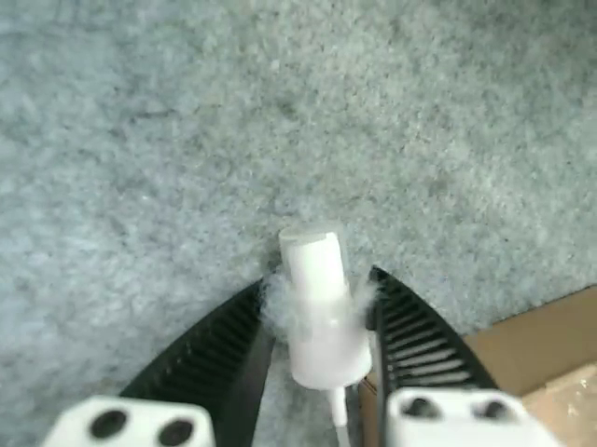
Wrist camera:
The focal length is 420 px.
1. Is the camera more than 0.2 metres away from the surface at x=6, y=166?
no
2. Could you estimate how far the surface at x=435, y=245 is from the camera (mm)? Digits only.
140
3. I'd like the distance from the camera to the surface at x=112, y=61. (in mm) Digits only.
90
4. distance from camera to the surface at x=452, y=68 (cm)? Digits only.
13.0
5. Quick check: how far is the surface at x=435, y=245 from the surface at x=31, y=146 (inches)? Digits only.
4.6
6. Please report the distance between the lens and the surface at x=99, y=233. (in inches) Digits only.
3.7
